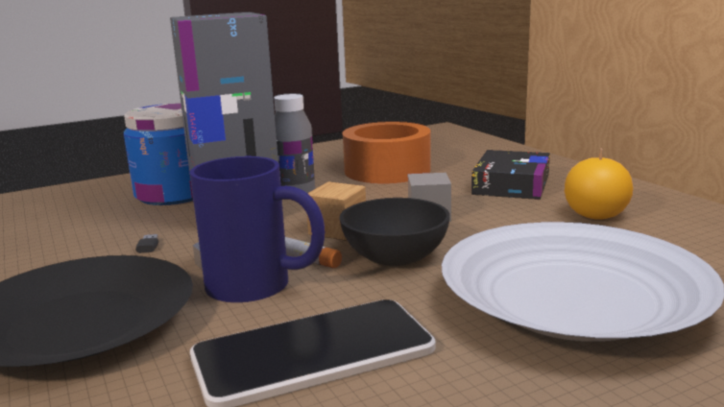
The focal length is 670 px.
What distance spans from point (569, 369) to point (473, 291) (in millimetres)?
91

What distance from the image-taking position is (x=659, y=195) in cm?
68.5

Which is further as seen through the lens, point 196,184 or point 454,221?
point 454,221

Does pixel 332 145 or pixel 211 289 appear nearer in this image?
pixel 211 289

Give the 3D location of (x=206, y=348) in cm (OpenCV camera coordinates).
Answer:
(-9.7, 9.1, 42.0)

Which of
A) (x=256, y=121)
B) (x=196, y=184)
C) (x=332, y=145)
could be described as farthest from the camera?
(x=332, y=145)

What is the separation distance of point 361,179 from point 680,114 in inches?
16.93

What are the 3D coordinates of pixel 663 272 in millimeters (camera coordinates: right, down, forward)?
(218, 50, 489)

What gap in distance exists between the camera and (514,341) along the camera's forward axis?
0.431m

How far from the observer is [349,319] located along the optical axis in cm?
44.9

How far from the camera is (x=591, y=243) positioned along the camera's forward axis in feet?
1.760

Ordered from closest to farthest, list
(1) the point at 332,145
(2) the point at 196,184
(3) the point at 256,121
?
(2) the point at 196,184
(3) the point at 256,121
(1) the point at 332,145

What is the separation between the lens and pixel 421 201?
1.921ft

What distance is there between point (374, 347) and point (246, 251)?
0.126 meters

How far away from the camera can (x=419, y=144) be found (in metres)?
0.757

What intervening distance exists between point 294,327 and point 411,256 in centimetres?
12.5

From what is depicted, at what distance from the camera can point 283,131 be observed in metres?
0.698

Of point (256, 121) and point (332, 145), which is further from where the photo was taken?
point (332, 145)

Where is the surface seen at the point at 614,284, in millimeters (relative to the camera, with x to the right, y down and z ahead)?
(183, 59, 492)

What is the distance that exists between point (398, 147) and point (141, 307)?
0.356 m

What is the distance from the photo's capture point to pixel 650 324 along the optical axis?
16.89 inches

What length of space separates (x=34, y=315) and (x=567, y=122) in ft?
2.687

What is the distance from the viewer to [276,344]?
1.386ft
